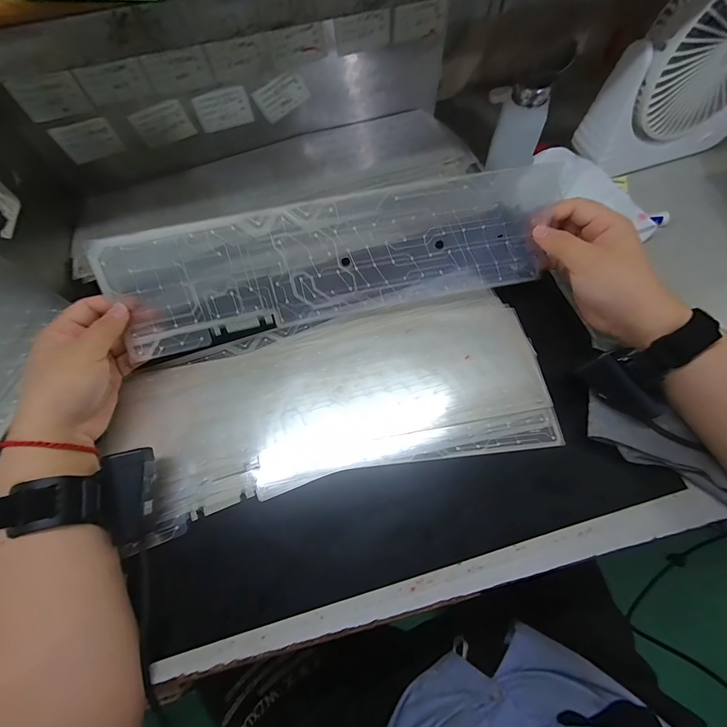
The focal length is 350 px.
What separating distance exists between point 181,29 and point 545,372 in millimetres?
390

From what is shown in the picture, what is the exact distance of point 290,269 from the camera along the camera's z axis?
0.342 meters

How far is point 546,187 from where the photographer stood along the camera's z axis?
1.435 feet

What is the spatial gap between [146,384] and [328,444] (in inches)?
8.07

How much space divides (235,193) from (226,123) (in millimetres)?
82

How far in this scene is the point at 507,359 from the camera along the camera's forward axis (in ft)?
1.151

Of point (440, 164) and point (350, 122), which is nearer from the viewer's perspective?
point (440, 164)

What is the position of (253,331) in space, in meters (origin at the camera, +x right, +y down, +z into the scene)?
(-0.114, -0.033, 0.357)

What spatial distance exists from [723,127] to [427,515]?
601 millimetres

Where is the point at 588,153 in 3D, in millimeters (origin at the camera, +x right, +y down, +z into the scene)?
(282, -264, 435)

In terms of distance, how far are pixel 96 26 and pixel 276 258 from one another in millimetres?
180

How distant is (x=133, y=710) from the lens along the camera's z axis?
247 millimetres

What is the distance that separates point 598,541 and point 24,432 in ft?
1.531

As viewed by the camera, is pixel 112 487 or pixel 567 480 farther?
pixel 567 480

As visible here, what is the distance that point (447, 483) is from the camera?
31.2 cm

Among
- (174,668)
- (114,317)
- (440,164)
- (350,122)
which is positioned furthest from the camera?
(350,122)

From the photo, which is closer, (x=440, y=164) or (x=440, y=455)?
(x=440, y=455)

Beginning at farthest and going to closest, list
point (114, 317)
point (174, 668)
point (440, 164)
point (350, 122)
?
point (350, 122)
point (440, 164)
point (114, 317)
point (174, 668)

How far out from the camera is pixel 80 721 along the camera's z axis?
0.737ft

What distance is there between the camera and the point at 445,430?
32.7 cm

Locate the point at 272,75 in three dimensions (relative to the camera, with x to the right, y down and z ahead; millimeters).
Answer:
(-101, -319, 385)

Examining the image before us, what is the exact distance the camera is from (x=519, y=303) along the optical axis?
1.228 ft

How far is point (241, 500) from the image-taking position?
0.311 meters
